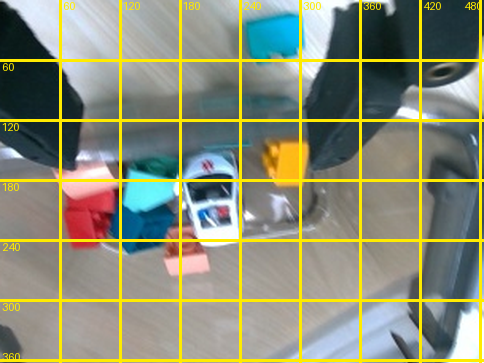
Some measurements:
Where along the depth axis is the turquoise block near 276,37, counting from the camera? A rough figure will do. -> Its depth is about 8 inches.
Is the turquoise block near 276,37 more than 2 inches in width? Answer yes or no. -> No.
